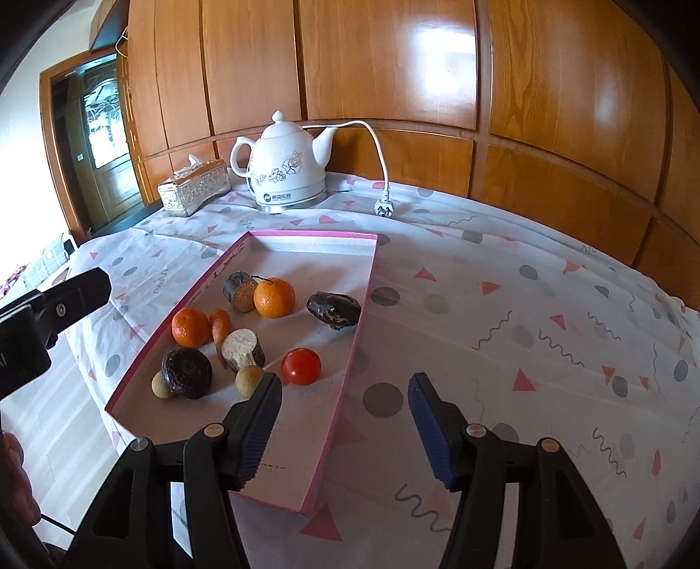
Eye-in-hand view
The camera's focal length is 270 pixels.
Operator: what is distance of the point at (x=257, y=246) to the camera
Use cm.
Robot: 36.1 centimeters
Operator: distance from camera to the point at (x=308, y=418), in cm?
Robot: 18.1 centimeters
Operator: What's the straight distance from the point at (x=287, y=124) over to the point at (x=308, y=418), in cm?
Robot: 48.9 centimeters
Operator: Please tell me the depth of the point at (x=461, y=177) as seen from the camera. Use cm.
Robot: 42.1 centimeters
